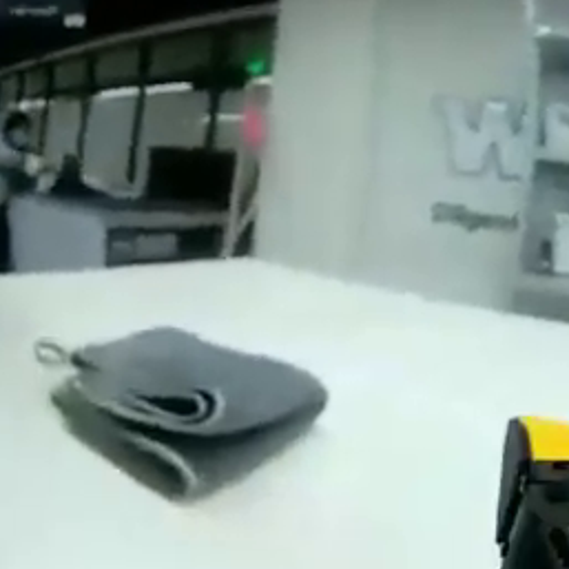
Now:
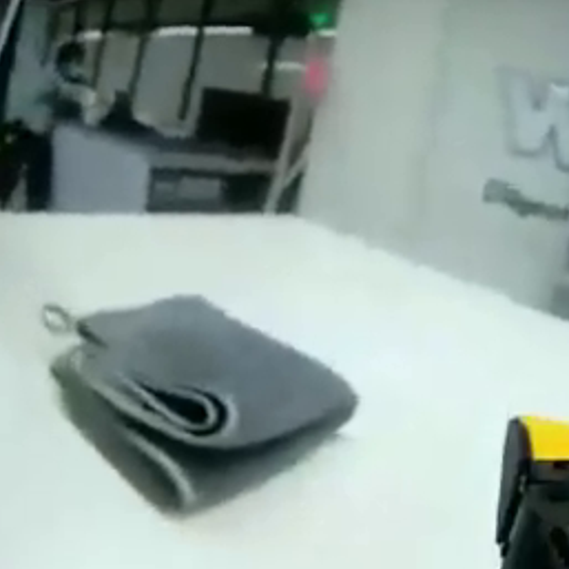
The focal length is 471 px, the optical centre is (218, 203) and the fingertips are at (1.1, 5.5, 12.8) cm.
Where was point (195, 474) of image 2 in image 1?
[194, 459]
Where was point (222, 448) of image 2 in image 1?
[215, 434]
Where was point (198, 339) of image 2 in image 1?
[178, 357]
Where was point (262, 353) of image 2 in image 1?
[237, 362]
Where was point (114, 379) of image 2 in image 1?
[110, 394]
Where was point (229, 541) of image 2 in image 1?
[225, 526]
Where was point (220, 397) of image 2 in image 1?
[208, 391]
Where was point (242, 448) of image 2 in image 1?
[232, 434]
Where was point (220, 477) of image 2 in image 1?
[215, 462]
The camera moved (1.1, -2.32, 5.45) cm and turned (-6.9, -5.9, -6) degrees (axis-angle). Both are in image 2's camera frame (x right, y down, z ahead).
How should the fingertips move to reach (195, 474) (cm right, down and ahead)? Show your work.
In image 1: (194, 459)
Lens distortion: noticeable, but triangulation still works here
Corrected for the turn = (194, 459) rotated by (6.9, 5.9, 6) degrees = (220, 388)
Disparity in y = 388 - 474 = -86 px
Pixels from centre = 388 - 203 = 185 px
Depth = (focal length × move down - pixels from centre × move ahead) / disparity = (471 × (-2.32) - 185 × 5.45) / (-86) = (-1092.72 - 1008.25) / (-86) = -2100.97 / (-86) = 24.4 cm
Right of the camera ≈ -1.4 cm
Down from the camera ≈ 16.0 cm
From the fingertips = (right, down, depth) - fingertips = (-1.4, 16.0, 24.4) - (1.1, 5.5, 12.8) = (-2.5, 10.5, 11.6) cm
Would closing now pinch that exact spot? no
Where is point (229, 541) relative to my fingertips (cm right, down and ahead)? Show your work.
In image 1: (225, 526)
Lens distortion: too large to triangulate
Depth ≈ 21.8 cm
Right of the camera ≈ 0.6 cm
Down from the camera ≈ 19.3 cm
From the fingertips = (right, down, depth) - fingertips = (0.6, 19.3, 21.8) - (1.1, 5.5, 12.8) = (-0.5, 13.8, 9.0) cm
Would closing now pinch that exact spot? no
